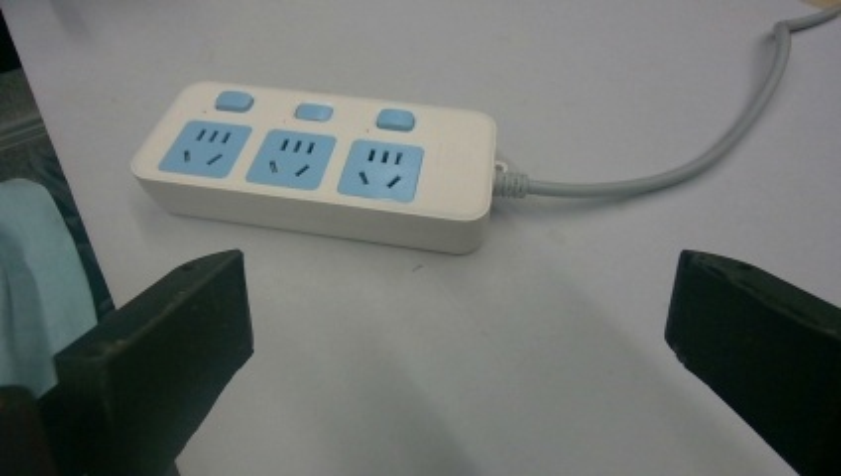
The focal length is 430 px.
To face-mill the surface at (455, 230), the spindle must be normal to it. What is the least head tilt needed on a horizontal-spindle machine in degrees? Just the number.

2

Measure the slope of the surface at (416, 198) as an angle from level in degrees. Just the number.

1

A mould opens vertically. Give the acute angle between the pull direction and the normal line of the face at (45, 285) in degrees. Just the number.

1

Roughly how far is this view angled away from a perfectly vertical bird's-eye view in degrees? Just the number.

33

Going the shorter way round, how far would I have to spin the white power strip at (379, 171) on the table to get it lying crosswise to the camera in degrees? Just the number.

9

